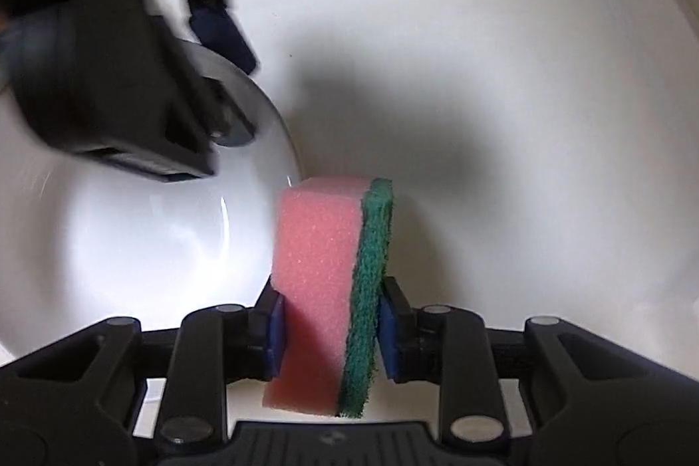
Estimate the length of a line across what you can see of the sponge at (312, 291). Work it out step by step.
True size ≈ 2.6 cm
Edge pixels: (275, 287), (378, 299)
Size in the image = sqrt((378 - 275)^2 + (299 - 287)^2) = 104 px
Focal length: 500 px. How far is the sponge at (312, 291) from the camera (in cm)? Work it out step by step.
Distance = focal length * true size / size in the image = 500 * 2.6 / 104 = 12.5 cm
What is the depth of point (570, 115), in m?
0.32
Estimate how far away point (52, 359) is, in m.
0.07
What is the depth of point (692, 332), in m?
0.27
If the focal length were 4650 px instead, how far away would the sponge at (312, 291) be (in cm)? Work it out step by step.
Distance = focal length * true size / size in the image = 4650 * 2.6 / 104 = 116.2 cm
